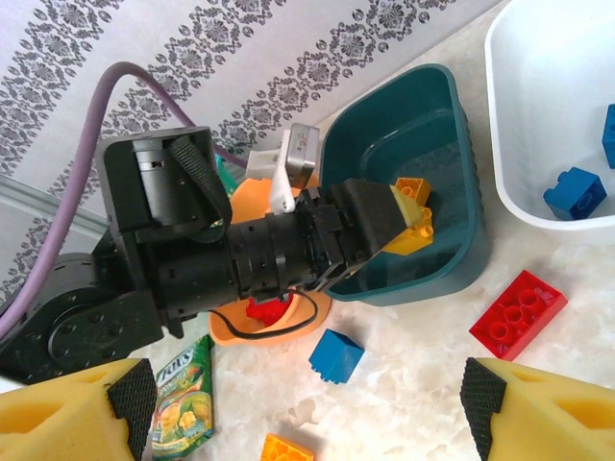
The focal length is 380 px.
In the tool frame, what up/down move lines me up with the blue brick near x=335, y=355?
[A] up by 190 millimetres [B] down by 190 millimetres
[B] down by 190 millimetres
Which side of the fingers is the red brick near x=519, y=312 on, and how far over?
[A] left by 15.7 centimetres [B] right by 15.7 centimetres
[B] right by 15.7 centimetres
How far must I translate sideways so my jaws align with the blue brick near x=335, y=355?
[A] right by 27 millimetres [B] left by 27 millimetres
[A] right by 27 millimetres
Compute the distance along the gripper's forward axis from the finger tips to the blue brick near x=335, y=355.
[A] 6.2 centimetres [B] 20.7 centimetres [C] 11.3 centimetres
[B] 20.7 centimetres
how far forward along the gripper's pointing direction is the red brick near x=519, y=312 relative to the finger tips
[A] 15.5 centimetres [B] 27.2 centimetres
[A] 15.5 centimetres
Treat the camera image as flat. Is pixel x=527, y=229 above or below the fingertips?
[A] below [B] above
[B] above
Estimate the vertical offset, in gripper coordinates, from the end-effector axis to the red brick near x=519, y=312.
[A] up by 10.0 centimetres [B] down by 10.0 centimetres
[B] down by 10.0 centimetres
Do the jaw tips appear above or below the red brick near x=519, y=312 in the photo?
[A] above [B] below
[B] below
